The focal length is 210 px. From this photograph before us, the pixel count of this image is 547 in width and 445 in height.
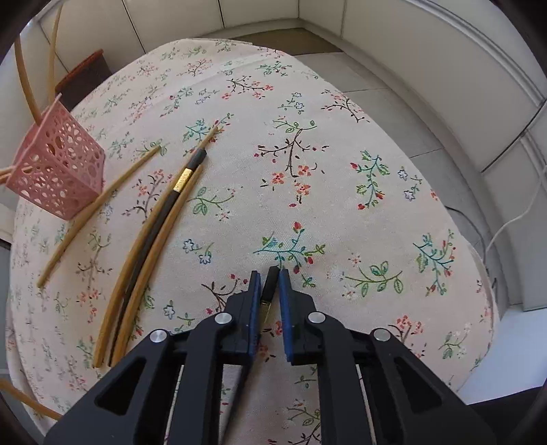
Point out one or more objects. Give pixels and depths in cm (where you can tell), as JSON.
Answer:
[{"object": "floral cloth", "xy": [308, 154], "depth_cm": 15.5}, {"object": "black chopstick", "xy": [272, 279], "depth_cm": 12.5}, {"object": "pink holder", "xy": [58, 171]}]

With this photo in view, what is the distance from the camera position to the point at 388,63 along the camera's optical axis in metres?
0.464

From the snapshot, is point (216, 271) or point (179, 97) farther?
point (179, 97)

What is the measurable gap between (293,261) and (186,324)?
8.2cm

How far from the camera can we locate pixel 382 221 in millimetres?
133

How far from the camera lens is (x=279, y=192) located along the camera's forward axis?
146mm

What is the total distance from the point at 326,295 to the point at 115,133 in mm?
286

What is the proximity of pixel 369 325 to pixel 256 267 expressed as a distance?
8.2cm

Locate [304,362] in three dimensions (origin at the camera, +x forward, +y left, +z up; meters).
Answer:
(0.067, -0.013, -0.051)

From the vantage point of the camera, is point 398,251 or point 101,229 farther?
point 101,229

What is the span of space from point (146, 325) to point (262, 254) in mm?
100

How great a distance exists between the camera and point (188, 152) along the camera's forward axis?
16.4 cm

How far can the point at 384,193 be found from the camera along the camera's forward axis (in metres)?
0.140

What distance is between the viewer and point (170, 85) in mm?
212

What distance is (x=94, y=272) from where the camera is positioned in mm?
135

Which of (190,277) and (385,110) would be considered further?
(385,110)

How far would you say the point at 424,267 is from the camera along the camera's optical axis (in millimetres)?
119

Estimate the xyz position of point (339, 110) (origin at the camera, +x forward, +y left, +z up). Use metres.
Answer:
(0.169, -0.066, 0.109)
